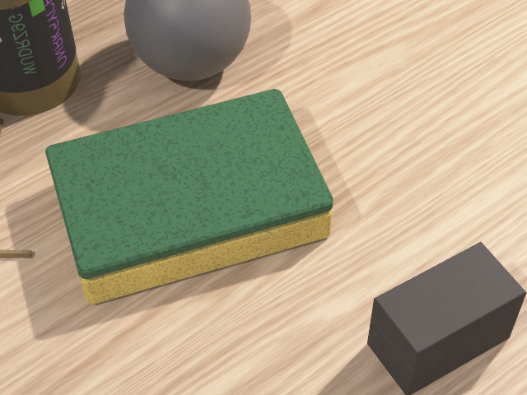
**Question:** What distance is the surface at (485,202) from the camera at?
A) 88.5 centimetres
B) 41.8 centimetres
**Answer:** B) 41.8 centimetres

**Question:** ok so the surface at (137,129) and the block at (444,318), which one is further away from the camera in this shot
A) the block at (444,318)
B) the surface at (137,129)
**Answer:** B) the surface at (137,129)

**Question:** Camera-to-sponge at (188,194) range?
A) 58.1 centimetres
B) 39.0 centimetres
C) 86.7 centimetres
**Answer:** B) 39.0 centimetres

**Question:** Find the depth of the surface at (26,361).
A) 12.1 centimetres
B) 37.3 centimetres
C) 21.2 centimetres
**Answer:** B) 37.3 centimetres

